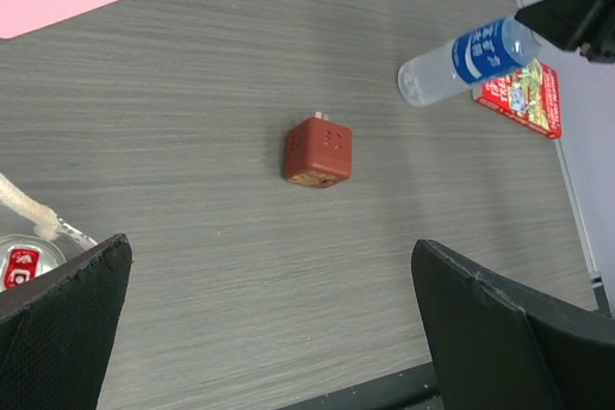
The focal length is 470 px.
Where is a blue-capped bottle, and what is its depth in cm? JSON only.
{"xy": [503, 45], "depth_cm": 51.1}
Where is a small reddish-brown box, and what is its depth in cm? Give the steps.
Pixel: (317, 147)
Edges: (285, 149), (351, 151)
Size in the image = √((351 − 285)² + (151 − 149)²) = 66 px
Physical size ≈ 7.1 cm
Depth = focal length × physical size / size in the image = 470 × 7.1 / 66 = 50.6 cm
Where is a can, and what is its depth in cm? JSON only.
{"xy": [16, 259], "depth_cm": 26.2}
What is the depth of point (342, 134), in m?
0.496
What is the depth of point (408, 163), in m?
0.614
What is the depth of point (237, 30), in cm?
53.4
